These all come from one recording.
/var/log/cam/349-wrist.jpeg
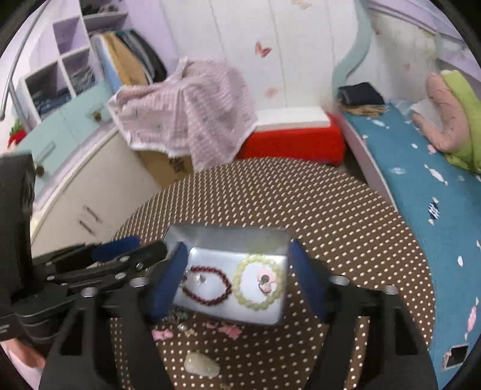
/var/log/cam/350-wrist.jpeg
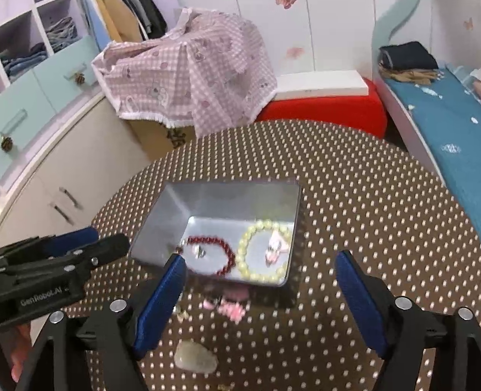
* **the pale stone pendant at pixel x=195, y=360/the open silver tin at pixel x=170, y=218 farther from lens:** the open silver tin
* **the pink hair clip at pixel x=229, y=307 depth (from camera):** 21 cm
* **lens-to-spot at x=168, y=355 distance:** 19 cm
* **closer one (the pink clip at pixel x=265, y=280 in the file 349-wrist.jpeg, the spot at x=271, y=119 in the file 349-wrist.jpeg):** the pink clip at pixel x=265, y=280 in the file 349-wrist.jpeg
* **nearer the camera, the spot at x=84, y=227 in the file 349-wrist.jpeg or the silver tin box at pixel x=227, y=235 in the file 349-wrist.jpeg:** the silver tin box at pixel x=227, y=235 in the file 349-wrist.jpeg
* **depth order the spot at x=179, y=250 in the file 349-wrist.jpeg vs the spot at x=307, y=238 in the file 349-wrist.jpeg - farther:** the spot at x=307, y=238 in the file 349-wrist.jpeg
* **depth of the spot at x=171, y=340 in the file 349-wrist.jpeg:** 18 cm
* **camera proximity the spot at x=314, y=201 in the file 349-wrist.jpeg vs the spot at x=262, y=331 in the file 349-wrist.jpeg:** the spot at x=262, y=331 in the file 349-wrist.jpeg
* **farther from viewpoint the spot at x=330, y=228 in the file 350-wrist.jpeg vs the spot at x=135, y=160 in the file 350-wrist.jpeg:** the spot at x=135, y=160 in the file 350-wrist.jpeg
